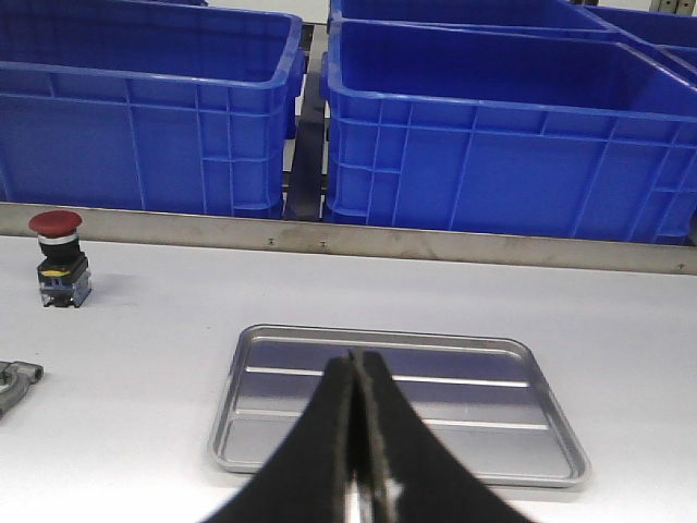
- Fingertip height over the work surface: 19.0 centimetres
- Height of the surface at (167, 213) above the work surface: 3.4 centimetres
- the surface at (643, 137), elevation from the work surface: 15.5 centimetres
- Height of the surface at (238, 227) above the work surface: 2.4 centimetres
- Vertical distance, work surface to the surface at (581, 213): 6.4 centimetres
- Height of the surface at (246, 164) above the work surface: 9.5 centimetres
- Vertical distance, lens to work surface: 27.0 centimetres
